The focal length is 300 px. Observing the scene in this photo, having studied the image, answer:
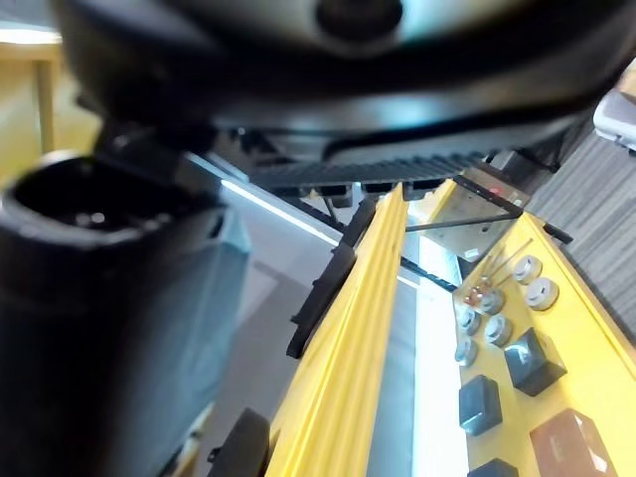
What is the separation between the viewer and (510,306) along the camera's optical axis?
871 millimetres

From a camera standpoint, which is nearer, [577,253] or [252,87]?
[252,87]

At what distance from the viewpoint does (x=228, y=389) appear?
0.948 metres

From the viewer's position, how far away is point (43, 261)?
0.031 meters

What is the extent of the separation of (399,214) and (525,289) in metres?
0.591

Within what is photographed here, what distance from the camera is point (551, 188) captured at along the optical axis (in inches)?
55.26

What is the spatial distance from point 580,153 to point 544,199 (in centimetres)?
23.3

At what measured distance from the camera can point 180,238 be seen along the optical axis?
4.4 centimetres

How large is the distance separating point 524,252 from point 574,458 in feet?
1.990

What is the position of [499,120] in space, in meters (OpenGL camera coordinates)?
(0.028, 0.021, -0.049)

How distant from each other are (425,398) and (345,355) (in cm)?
93.6

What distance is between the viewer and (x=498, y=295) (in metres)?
0.948

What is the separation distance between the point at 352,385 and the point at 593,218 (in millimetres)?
1274

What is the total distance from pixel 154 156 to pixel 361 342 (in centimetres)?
23.4

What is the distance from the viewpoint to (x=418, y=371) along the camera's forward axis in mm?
1150

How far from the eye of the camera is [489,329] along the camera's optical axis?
898mm

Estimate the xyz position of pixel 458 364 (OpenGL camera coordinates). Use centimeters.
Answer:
(41.3, -36.2, -94.4)

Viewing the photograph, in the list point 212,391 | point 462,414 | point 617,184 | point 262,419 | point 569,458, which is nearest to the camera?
point 212,391

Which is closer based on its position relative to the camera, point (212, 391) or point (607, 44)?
point (607, 44)

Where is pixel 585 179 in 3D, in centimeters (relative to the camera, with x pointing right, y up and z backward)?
(104.3, 27.8, -120.4)

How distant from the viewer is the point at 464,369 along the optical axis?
906 millimetres

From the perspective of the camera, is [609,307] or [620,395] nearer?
[620,395]

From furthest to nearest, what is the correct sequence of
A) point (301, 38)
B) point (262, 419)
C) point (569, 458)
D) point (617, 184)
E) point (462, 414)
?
point (617, 184) > point (462, 414) > point (569, 458) > point (262, 419) > point (301, 38)
